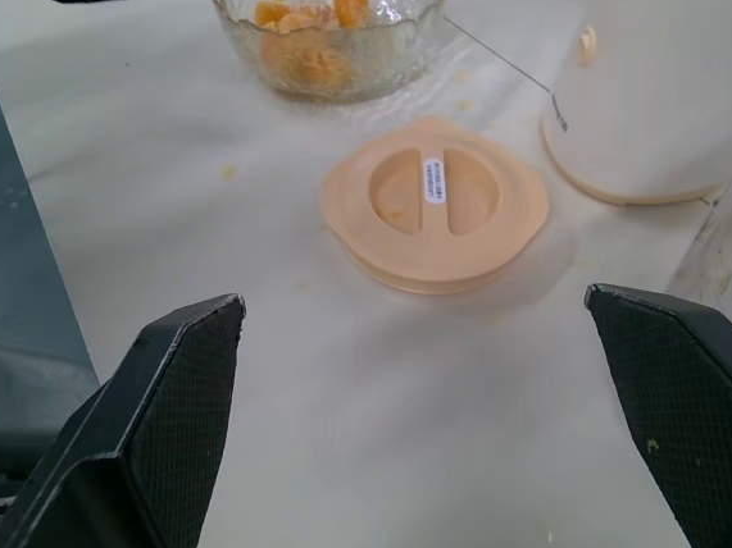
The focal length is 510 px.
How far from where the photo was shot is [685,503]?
0.07 metres

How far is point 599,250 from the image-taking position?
0.31 meters

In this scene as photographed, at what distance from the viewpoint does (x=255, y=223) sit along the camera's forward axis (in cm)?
33.5

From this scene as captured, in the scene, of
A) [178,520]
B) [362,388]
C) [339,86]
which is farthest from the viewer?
[339,86]

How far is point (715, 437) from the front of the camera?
0.07m

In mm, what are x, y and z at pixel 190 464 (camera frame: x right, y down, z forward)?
(-25, 27, 72)

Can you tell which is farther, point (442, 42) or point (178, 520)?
point (442, 42)

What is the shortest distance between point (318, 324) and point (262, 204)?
0.343 ft

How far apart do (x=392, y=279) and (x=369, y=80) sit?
0.600ft

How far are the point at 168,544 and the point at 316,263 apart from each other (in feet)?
0.83

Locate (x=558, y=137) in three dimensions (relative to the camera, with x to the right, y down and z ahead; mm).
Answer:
(132, -94, 346)

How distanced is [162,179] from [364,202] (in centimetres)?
15.7

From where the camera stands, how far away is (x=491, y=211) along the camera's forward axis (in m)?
0.31

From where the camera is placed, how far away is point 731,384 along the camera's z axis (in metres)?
0.06

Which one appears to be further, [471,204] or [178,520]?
[471,204]

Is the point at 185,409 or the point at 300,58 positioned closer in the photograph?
the point at 185,409

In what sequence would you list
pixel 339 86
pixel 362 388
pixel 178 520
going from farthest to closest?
pixel 339 86 > pixel 362 388 > pixel 178 520

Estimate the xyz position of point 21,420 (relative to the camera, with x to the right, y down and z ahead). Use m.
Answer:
(-0.256, 0.109, 0.370)

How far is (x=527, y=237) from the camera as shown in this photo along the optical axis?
0.29 meters

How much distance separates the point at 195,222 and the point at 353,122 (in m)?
0.14

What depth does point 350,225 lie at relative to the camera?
0.30m

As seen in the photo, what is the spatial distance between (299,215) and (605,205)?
0.668 feet

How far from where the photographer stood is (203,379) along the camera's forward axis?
79 millimetres
